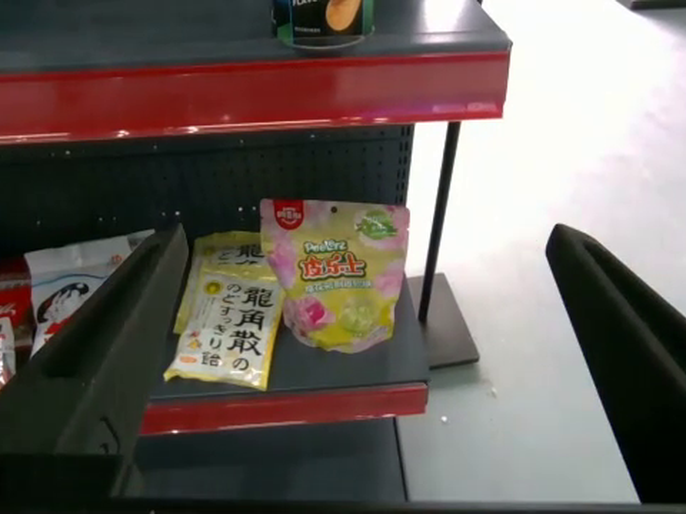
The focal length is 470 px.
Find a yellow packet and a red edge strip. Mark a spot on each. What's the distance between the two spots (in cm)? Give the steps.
Yellow packet: at (335, 242), depth ≈ 54.5 cm
Red edge strip: at (246, 97), depth ≈ 28.1 cm
Difference across the image ≈ 9.5 cm
Depth difference = 54.5 − 28.1 = 26.4 cm
Straight-line distance = √(difference across the image² + depth difference²) = √(9.5² + 26.4²) = 28.1 cm
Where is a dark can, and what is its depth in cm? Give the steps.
Location: (319, 23)
Edges: (273, 23), (372, 23)
Size in the image = 372 − 273 = 99 px
Physical size ≈ 6.1 cm
Distance = focal length × physical size / size in the image = 470 × 6.1 / 99 = 29.0 cm
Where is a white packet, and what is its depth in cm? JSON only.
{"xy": [70, 269], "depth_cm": 67.7}
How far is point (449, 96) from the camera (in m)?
0.29
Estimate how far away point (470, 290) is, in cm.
135.4
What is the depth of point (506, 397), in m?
1.14
